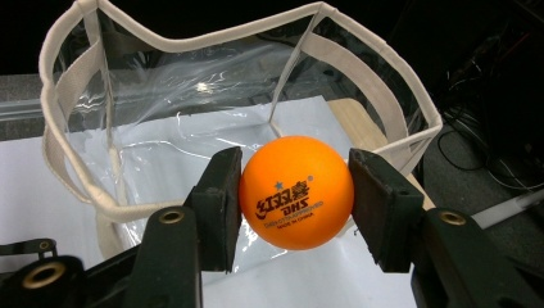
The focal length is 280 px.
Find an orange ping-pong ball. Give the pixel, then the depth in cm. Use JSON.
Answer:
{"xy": [295, 191], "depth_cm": 7.2}

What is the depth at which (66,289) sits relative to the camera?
51 mm

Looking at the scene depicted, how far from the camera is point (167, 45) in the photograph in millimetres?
206

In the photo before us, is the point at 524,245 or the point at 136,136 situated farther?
the point at 524,245

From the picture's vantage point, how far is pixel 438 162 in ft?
4.726

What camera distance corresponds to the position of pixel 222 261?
0.073m

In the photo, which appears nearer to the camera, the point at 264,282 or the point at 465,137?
the point at 264,282

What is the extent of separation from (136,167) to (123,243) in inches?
9.99

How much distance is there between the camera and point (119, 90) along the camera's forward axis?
30.4 centimetres

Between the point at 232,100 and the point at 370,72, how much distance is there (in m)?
0.224

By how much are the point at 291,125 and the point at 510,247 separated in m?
1.383

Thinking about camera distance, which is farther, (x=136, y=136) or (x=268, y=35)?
(x=136, y=136)

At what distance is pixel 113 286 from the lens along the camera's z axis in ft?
0.203

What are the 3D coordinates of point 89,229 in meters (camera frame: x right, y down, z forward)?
(-0.202, 0.083, 0.306)

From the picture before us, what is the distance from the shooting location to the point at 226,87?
1.211 feet

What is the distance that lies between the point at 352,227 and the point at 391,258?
330 mm

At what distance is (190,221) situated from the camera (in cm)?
6.5

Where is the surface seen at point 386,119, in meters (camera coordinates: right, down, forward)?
(0.120, -0.035, 0.290)
